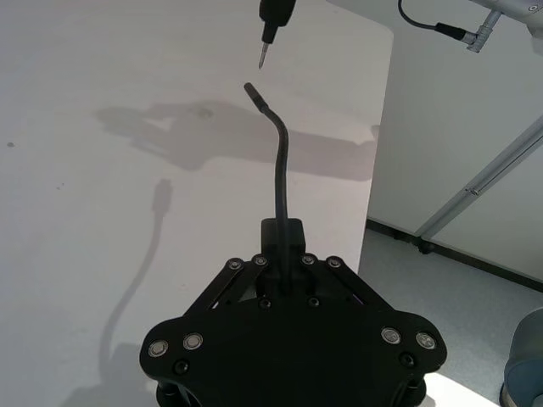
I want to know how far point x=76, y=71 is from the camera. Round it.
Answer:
44 cm or so.
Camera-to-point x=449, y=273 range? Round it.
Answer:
133 cm from the camera.
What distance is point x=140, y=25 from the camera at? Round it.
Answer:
Its depth is about 53 cm.
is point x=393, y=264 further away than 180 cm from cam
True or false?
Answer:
False.
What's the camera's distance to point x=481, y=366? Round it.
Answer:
Roughly 114 cm.
